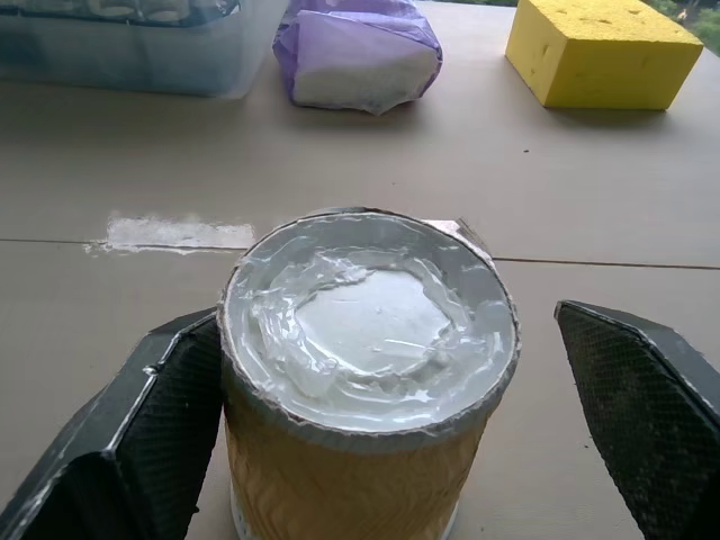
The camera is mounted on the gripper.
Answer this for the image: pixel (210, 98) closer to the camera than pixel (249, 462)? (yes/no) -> No.
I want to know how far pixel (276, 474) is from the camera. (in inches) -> 3.0
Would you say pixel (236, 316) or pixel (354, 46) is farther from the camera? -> pixel (354, 46)
